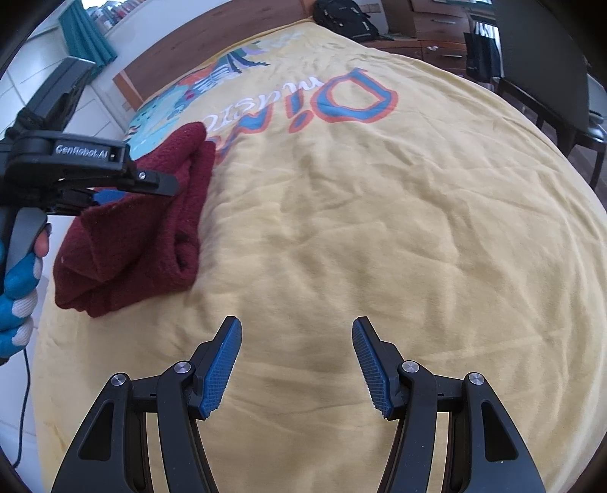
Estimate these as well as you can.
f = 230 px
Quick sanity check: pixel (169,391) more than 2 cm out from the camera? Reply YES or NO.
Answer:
YES
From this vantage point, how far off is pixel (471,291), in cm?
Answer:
11.4 cm
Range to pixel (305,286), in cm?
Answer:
15.1 cm
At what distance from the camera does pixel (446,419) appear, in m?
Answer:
0.086 m
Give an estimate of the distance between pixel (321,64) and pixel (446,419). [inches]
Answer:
27.3 in
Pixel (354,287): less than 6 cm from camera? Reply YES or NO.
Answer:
NO
